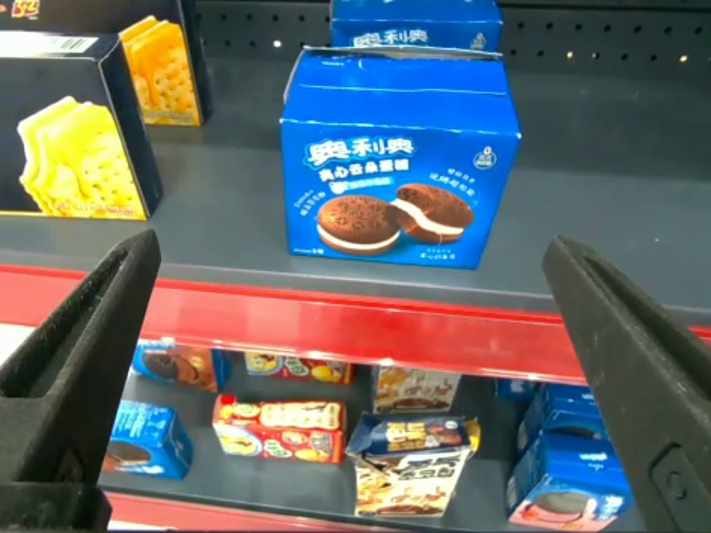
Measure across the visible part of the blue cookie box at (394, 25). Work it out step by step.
Real span ≈ 9.2 cm
Edge pixels: (332, 25), (500, 25)
Apparent span = 500 - 332 = 168 px
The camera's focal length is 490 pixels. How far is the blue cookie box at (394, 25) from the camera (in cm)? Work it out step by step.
Depth = focal length * real span / apparent span = 490 * 9.2 / 168 = 26.8 cm
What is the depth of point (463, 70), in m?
0.237
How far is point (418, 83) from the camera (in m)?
0.230
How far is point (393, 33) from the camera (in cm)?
26.4
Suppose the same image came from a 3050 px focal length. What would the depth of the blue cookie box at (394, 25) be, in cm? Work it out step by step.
Depth = focal length * real span / apparent span = 3050 * 9.2 / 168 = 167.0 cm
